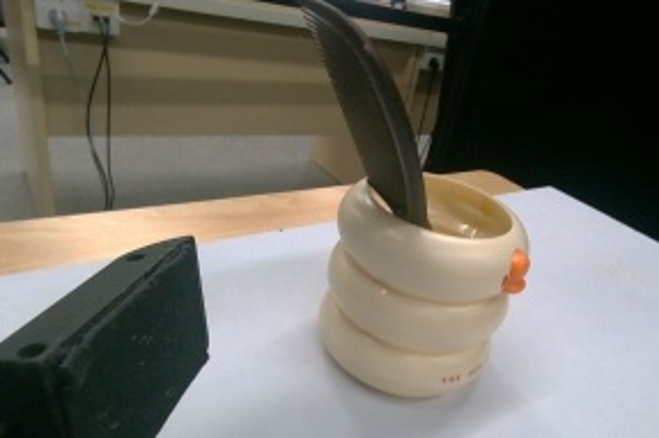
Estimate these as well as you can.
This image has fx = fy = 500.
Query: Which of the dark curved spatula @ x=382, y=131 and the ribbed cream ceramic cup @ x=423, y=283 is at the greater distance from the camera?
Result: the ribbed cream ceramic cup
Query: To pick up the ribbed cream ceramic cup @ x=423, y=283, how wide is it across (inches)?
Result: It's about 4 in across.
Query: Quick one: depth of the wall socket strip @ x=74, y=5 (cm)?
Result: Roughly 118 cm from the viewpoint.
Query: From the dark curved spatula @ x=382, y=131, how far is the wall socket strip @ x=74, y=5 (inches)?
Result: 53 in or so.
